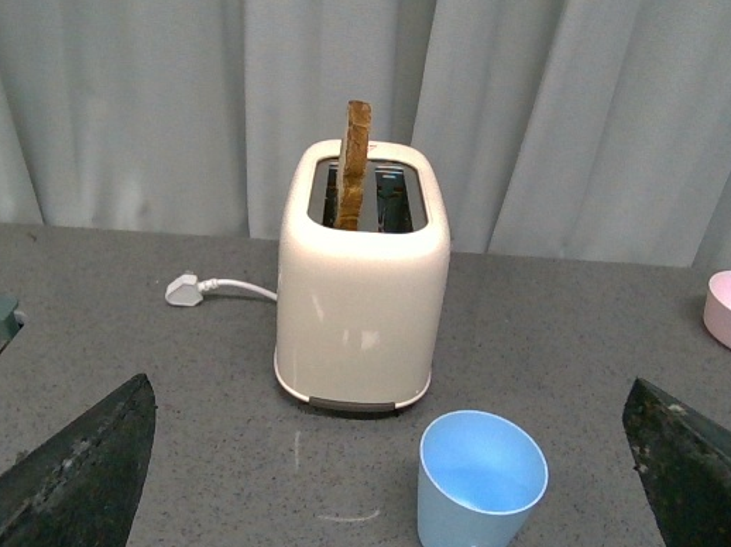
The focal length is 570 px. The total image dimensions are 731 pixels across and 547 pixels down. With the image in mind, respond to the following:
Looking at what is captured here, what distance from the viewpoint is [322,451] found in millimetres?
439

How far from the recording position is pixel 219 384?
0.493m

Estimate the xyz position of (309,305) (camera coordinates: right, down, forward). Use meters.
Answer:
(-0.042, 0.024, 0.416)

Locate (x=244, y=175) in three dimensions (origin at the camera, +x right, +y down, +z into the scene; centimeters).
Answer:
(-15.0, -12.1, 69.4)

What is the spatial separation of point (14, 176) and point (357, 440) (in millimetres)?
550

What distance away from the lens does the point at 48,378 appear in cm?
48.3

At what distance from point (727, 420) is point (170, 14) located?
0.669 meters

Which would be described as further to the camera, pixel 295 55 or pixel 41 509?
pixel 295 55

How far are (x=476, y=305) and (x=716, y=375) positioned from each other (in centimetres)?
24.0

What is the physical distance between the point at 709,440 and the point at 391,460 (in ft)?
1.241

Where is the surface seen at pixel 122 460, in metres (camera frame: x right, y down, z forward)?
(-0.037, 0.028, 0.082)

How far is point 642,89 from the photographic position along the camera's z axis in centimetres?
62.9

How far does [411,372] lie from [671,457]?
1.209ft

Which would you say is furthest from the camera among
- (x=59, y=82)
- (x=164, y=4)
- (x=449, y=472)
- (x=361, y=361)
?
(x=59, y=82)

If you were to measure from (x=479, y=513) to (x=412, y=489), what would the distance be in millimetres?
112

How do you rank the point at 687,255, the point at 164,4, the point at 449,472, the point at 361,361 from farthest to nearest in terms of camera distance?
the point at 687,255, the point at 164,4, the point at 361,361, the point at 449,472

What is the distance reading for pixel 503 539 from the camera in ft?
1.090

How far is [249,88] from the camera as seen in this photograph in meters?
0.623

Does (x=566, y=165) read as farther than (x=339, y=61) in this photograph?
Yes

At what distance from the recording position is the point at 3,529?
0.198 feet

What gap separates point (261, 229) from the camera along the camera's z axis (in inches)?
28.41

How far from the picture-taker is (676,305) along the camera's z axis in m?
0.669

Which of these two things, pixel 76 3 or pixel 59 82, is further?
pixel 59 82
